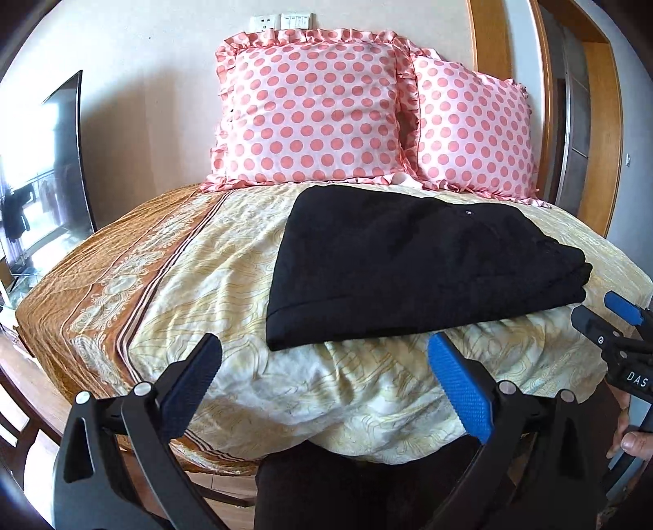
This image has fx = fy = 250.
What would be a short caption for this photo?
Robot gripper facing a folded garment on a bed
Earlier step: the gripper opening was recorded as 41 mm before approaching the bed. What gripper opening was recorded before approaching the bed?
The recorded gripper opening was 41 mm.
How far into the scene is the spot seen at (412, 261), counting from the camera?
18.9 centimetres from the camera.
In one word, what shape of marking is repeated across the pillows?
Dots
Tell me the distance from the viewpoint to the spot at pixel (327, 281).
Roughly 17.0 centimetres.
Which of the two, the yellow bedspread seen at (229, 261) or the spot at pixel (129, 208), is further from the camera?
The farther one is the spot at pixel (129, 208).
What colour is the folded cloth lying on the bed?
Black
